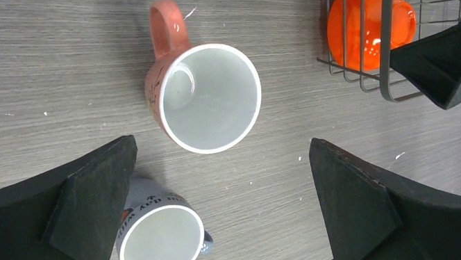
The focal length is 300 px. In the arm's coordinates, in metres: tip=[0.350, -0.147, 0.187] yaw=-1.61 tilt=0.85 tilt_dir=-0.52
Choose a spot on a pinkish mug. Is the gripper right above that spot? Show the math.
Pinkish mug: at (203, 90)
Going straight down, the gripper lands at: (142, 102)
Gap right in the picture ≈ 0.057 m
Gap up in the picture ≈ 0.011 m
Picture right, in the arm's axes = (cos(yaw), sin(yaw)) = (cos(-1.61), sin(-1.61)) = (-0.039, -0.999)
Picture up, in the arm's axes = (-sin(yaw), cos(yaw)) = (0.999, -0.039)
Move = gap right * picture right + gap up * picture up = 0.057 * (-0.039, -0.999) + 0.011 * (0.999, -0.039) = (0.009, -0.057) m
Goal = tip + move = (0.350, -0.147) + (0.009, -0.057) = (0.359, -0.204) m
Distance to move = sqrt(0.009^2 + (-0.057)^2) = 0.058 m
Lined up (within 0.02 m)? 0.058 >= 0.02, so no
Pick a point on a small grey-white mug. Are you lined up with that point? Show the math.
Small grey-white mug: at (164, 238)
Going straight down, the gripper lands at: (142, 102)
Gap right in the picture ≈ -0.001 m
Gap up in the picture ≈ -0.107 m
Picture right, in the arm's axes = (cos(yaw), sin(yaw)) = (cos(-1.61), sin(-1.61)) = (-0.039, -0.999)
Picture up, in the arm's axes = (-sin(yaw), cos(yaw)) = (0.999, -0.039)
Move = gap right * picture right + gap up * picture up = -0.001 * (-0.039, -0.999) + (-0.107) * (0.999, -0.039) = (-0.107, 0.005) m
Goal = tip + move = (0.350, -0.147) + (-0.107, 0.005) = (0.243, -0.142) m
Distance to move = sqrt((-0.107)^2 + 0.005^2) = 0.107 m
Lined up (within 0.02 m)? 0.107 >= 0.02, so no
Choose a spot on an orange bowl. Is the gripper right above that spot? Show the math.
Orange bowl: at (403, 13)
Going straight down, the gripper lands at: (142, 102)
Gap right in the picture ≈ 0.281 m
Gap up in the picture ≈ 0.096 m
Picture right, in the arm's axes = (cos(yaw), sin(yaw)) = (cos(-1.61), sin(-1.61)) = (-0.039, -0.999)
Picture up, in the arm's axes = (-sin(yaw), cos(yaw)) = (0.999, -0.039)
Move = gap right * picture right + gap up * picture up = 0.281 * (-0.039, -0.999) + 0.096 * (0.999, -0.039) = (0.085, -0.284) m
Goal = tip + move = (0.350, -0.147) + (0.085, -0.284) = (0.435, -0.431) m
Distance to move = sqrt(0.085^2 + (-0.284)^2) = 0.296 m
Lined up (within 0.02 m)? 0.296 >= 0.02, so no
